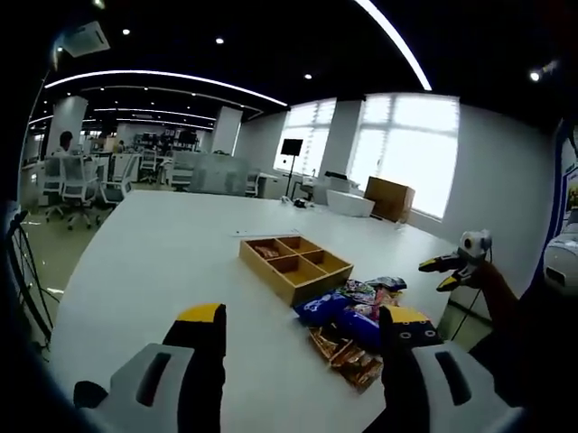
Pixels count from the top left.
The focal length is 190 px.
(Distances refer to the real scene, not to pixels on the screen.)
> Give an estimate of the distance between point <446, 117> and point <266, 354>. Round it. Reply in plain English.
Going straight from point <446, 117> to point <266, 354> covers 3.0m.
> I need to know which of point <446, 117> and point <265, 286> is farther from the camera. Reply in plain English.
Comparing how far point <446, 117> and point <265, 286> are from the camera, the farther is point <446, 117>.
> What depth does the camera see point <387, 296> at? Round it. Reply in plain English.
Point <387, 296> lies at roughly 0.4m from the camera.
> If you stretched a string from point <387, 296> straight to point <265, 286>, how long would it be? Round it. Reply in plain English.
Going straight from point <387, 296> to point <265, 286> covers 0.3m.
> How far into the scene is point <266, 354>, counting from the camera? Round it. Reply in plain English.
In this image, the depth of point <266, 354> is roughly 0.2m.
